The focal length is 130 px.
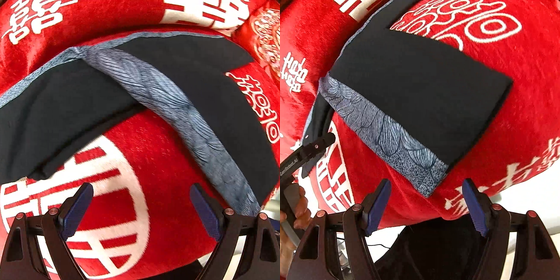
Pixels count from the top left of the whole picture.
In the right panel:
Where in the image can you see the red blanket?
(547,86)

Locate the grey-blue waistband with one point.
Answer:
(386, 137)

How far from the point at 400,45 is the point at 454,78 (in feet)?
0.316

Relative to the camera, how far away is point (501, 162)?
0.357 ft

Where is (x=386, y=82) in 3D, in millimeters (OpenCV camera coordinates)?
(-41, -69, 146)

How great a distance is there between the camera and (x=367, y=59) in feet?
0.567

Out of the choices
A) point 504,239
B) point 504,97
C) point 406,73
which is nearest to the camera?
point 504,239

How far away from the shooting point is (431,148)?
4.70 inches

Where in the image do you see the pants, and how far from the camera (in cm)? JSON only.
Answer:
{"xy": [421, 92], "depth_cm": 12.3}

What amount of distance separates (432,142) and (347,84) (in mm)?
191

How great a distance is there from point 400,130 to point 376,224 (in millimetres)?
90

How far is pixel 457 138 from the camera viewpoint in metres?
0.111

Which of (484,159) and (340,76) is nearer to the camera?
(484,159)

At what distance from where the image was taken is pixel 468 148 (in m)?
0.113

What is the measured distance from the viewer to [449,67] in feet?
0.359

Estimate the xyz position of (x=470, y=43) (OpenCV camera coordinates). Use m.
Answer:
(0.049, -0.098, 0.100)

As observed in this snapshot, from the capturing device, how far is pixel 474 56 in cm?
10.1

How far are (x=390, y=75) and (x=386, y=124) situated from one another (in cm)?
6.1

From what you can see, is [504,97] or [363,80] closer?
[504,97]

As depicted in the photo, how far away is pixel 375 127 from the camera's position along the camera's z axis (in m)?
0.150
